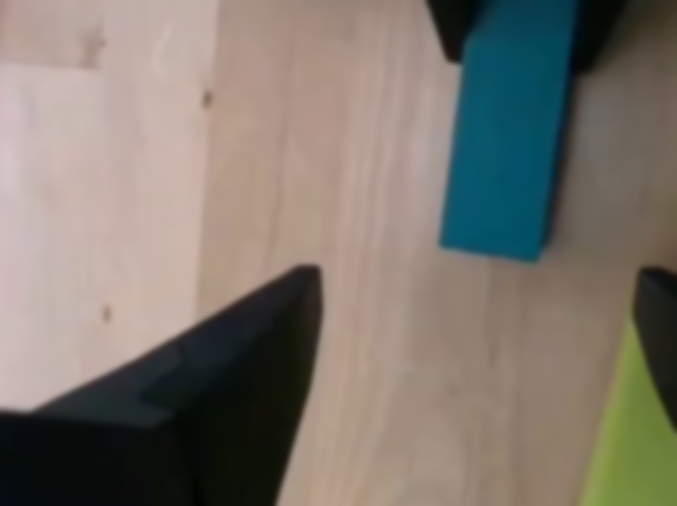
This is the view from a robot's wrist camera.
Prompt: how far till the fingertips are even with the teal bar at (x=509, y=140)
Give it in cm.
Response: 3.5 cm

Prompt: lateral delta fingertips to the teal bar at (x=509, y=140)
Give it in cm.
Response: 0.9 cm right

